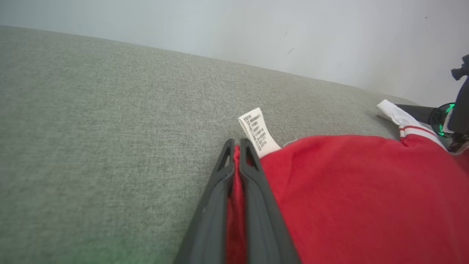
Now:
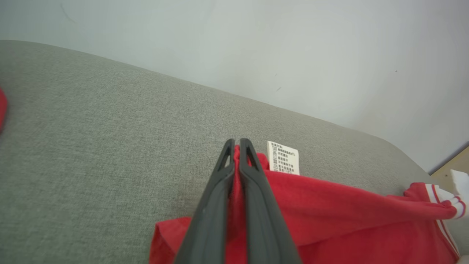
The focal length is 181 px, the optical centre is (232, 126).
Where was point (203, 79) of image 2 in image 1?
[194, 49]
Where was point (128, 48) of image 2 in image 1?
[88, 16]
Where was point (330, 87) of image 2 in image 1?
[349, 45]
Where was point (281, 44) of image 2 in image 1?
out of view
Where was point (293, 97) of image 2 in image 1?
[306, 61]
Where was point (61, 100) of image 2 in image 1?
out of view
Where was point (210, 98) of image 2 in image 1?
[214, 73]
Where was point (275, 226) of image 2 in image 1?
on the gripper
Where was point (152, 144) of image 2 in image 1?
[128, 178]
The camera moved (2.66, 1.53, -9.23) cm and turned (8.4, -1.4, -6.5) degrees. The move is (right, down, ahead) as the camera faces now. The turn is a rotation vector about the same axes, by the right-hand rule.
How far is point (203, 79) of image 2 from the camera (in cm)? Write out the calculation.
Same point in image 1: (194, 49)
Lens distortion: small
Without the rotation = (194, 49) rotated by (-8.4, 1.4, 6.5) degrees = (207, 76)
Shift in x = 207 - 203 = 4 px, too small to triangulate
Depth ~ 50.7 cm
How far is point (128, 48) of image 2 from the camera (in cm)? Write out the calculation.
Same point in image 1: (88, 16)
Lens distortion: too large to triangulate
Depth ~ 43.0 cm
